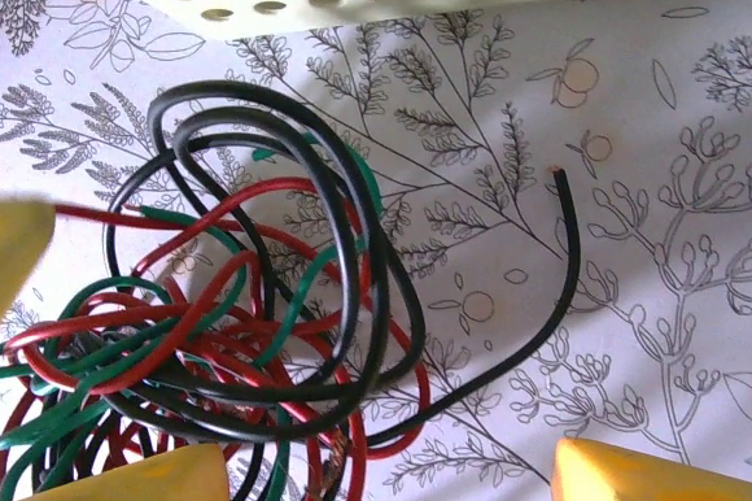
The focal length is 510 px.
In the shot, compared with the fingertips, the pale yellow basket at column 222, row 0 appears higher.
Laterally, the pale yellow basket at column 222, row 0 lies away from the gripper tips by 0.04 metres left.
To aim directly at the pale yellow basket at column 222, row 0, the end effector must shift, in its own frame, up.
